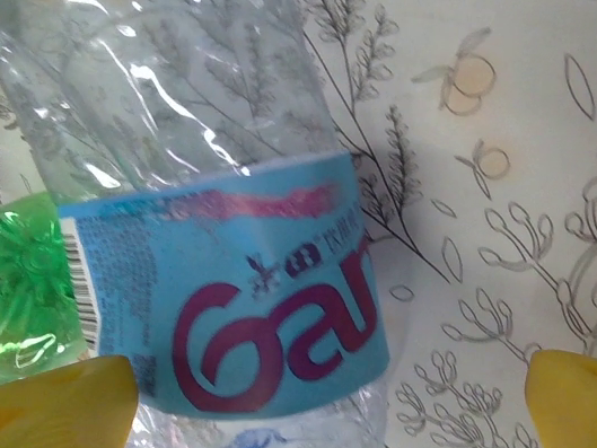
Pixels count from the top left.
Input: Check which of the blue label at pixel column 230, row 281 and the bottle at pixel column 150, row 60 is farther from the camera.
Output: bottle
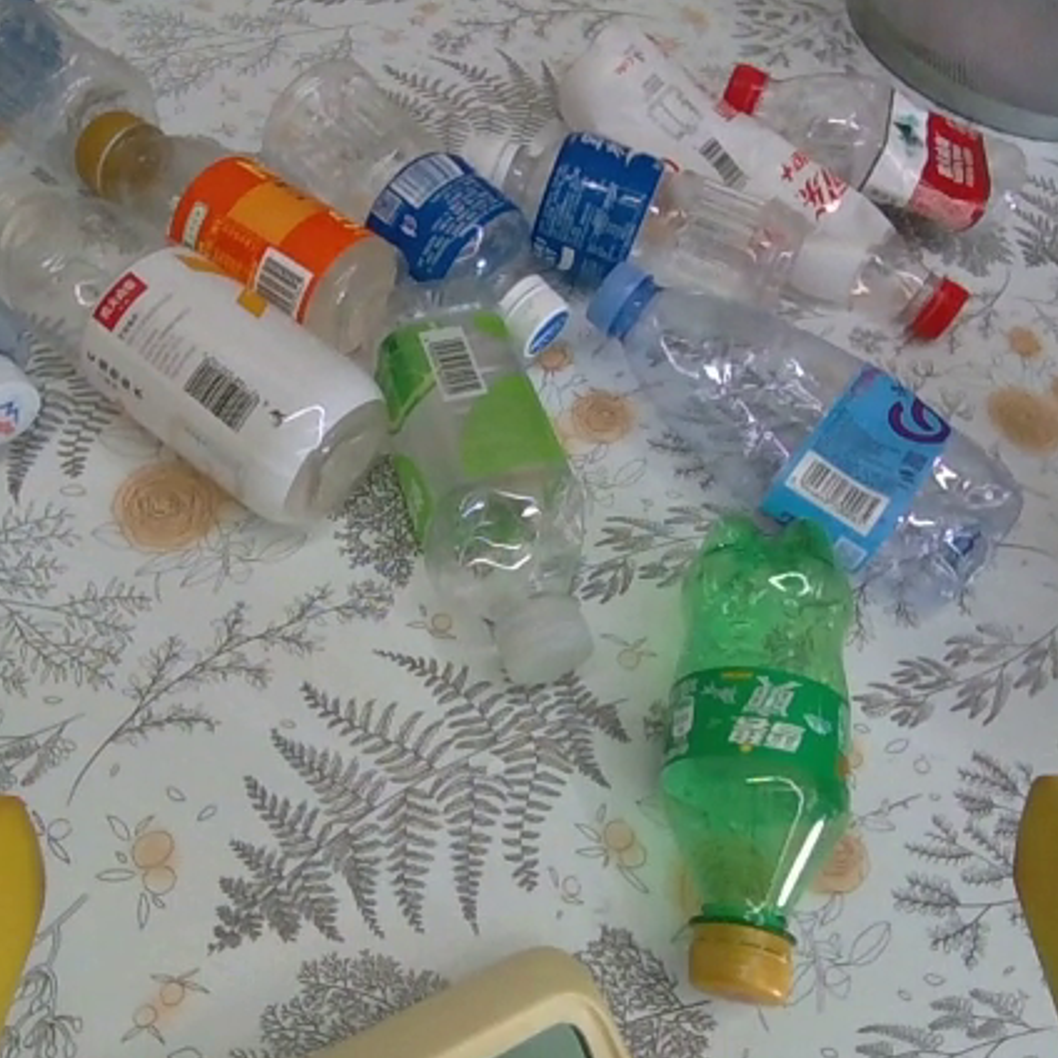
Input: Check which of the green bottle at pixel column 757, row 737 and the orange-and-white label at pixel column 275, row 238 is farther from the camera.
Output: orange-and-white label
